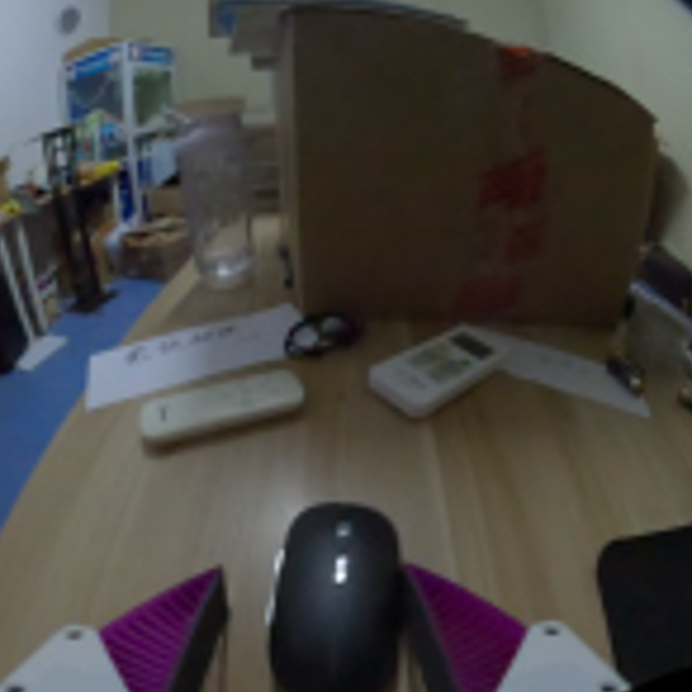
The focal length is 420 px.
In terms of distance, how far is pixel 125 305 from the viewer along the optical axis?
83.14 inches

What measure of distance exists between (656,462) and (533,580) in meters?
0.183

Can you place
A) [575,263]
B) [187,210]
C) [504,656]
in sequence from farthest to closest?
[187,210] > [575,263] > [504,656]

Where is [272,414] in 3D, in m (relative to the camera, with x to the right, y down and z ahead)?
(-0.051, 0.047, 0.281)

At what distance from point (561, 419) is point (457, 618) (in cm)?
23.9

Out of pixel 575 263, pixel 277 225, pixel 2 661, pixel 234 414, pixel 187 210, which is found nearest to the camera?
pixel 2 661

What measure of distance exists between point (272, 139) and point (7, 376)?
1.740 metres

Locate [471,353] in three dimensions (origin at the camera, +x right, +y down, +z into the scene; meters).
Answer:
(0.107, 0.003, 0.342)

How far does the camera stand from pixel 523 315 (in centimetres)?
43.0

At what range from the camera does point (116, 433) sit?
0.866 ft

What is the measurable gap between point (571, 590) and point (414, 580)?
4.47 inches

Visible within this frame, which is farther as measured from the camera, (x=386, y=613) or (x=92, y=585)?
(x=92, y=585)

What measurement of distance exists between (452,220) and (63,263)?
2.596 m

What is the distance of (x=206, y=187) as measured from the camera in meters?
0.409

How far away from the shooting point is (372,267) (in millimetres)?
384

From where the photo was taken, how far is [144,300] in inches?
84.84

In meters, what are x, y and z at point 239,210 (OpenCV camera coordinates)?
(-0.115, -0.155, 0.439)

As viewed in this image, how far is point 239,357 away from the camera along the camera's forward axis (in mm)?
353

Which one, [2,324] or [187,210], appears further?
[2,324]

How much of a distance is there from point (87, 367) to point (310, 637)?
184.5 centimetres

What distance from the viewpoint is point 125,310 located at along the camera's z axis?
81.16 inches

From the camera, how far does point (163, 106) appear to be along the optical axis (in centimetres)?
290.6

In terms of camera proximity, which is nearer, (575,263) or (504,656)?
(504,656)
